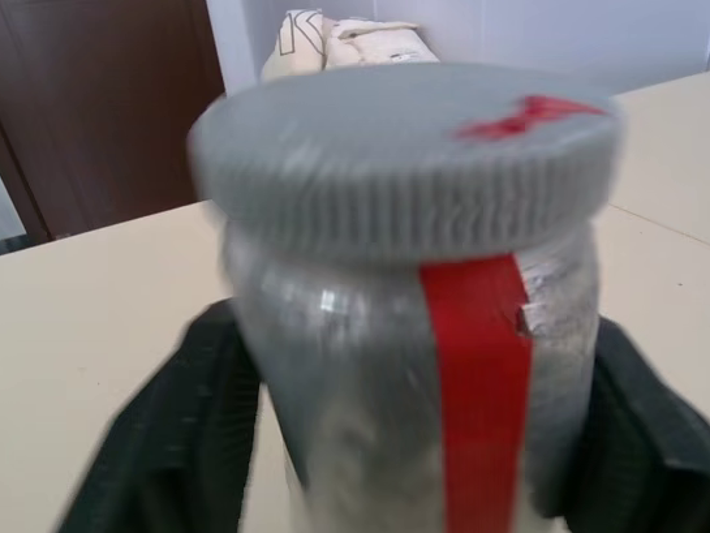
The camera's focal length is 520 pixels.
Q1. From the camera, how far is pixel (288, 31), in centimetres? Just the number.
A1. 104.9

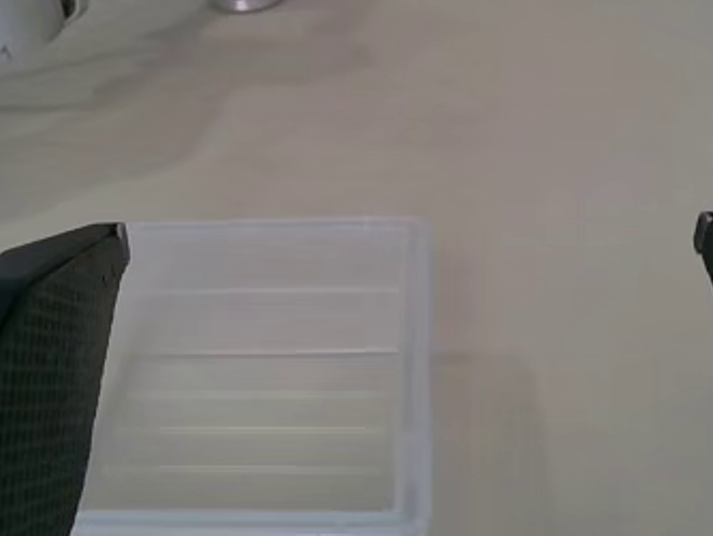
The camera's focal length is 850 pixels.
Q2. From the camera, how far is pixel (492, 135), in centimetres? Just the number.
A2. 36.8

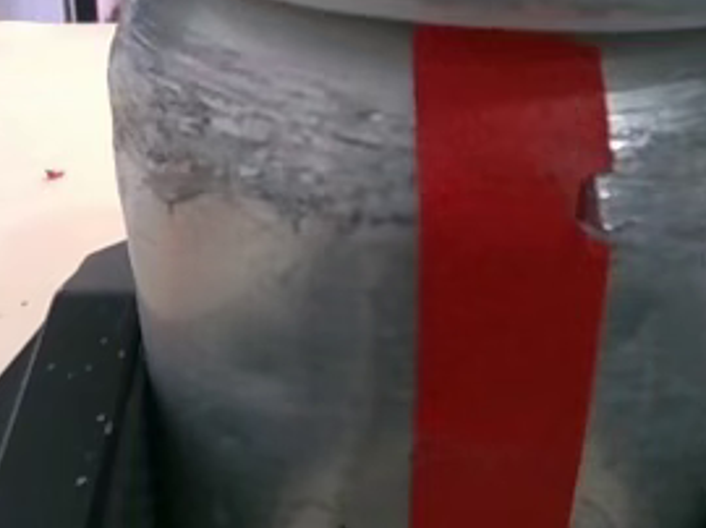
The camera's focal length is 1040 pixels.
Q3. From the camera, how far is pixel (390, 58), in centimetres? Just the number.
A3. 5.5

